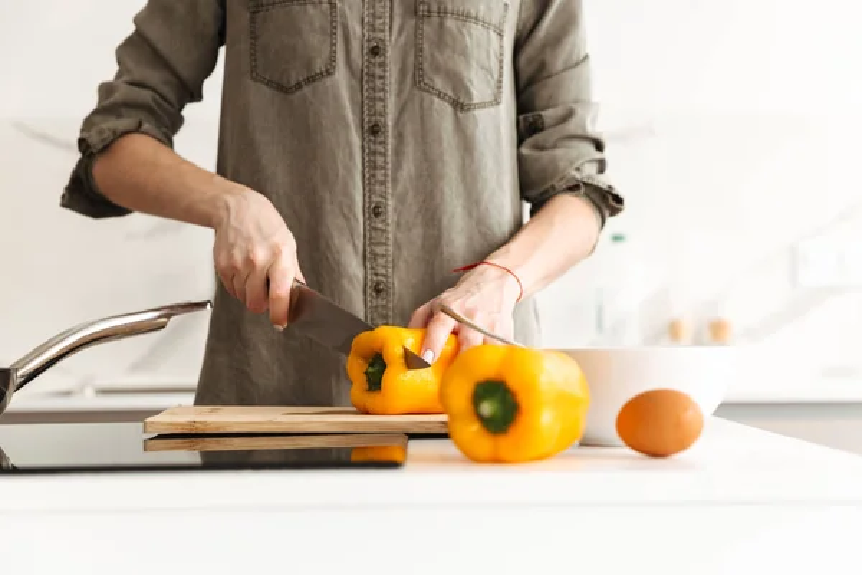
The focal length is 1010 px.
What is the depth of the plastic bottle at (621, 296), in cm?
265.8
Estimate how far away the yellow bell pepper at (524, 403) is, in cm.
66.3
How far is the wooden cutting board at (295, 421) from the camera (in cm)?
80.7
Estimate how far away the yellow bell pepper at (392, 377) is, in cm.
92.9
